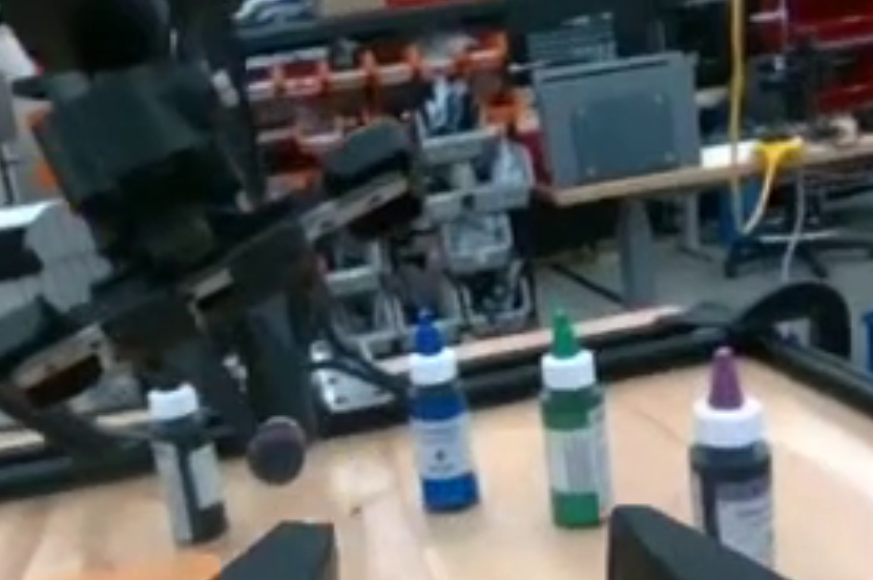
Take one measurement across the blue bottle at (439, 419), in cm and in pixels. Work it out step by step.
True span ~ 11.8 cm
Edge pixels: (425, 313), (452, 513)
Span in pixels = sqrt((452 - 425)**2 + (513 - 313)**2) = 202 px
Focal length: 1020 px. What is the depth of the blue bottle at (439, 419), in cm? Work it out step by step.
Depth = focal length * true span / span in pixels = 1020 * 11.8 / 202 = 59.6 cm
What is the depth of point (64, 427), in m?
0.73
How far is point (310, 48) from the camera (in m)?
2.19
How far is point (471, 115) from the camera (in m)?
2.22
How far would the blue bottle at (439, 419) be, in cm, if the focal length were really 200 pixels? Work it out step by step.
Depth = focal length * true span / span in pixels = 200 * 11.8 / 202 = 11.7 cm
